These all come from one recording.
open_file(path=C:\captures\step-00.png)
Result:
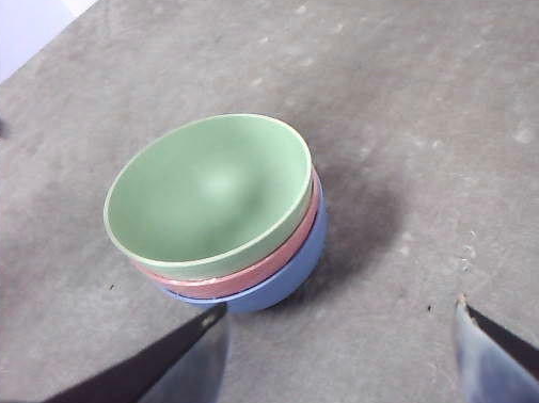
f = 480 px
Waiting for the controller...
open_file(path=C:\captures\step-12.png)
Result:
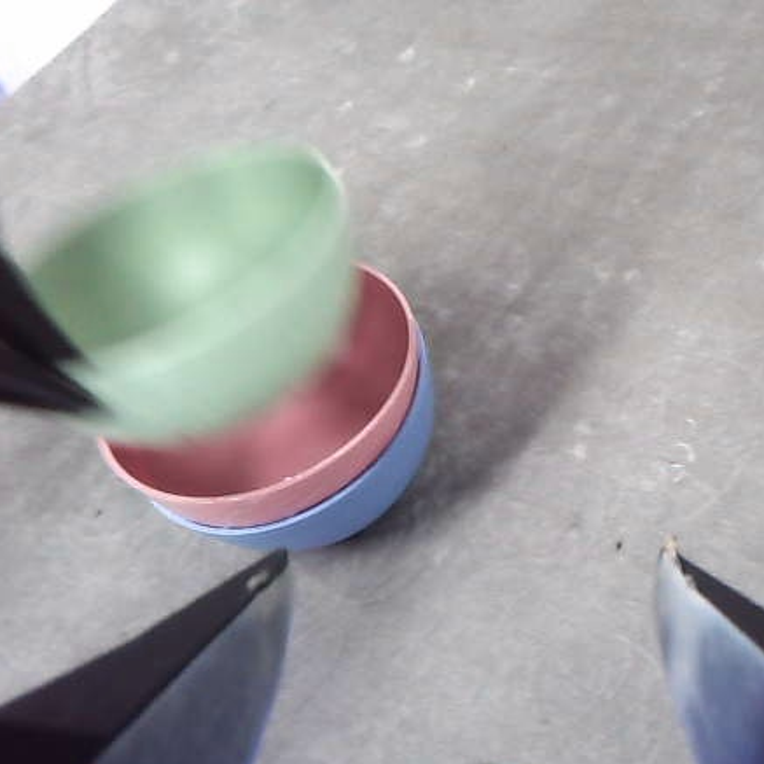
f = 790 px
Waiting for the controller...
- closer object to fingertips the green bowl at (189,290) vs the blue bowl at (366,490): the blue bowl
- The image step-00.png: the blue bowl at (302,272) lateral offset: left 1.2 inches
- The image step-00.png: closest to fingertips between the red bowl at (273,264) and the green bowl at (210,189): the red bowl
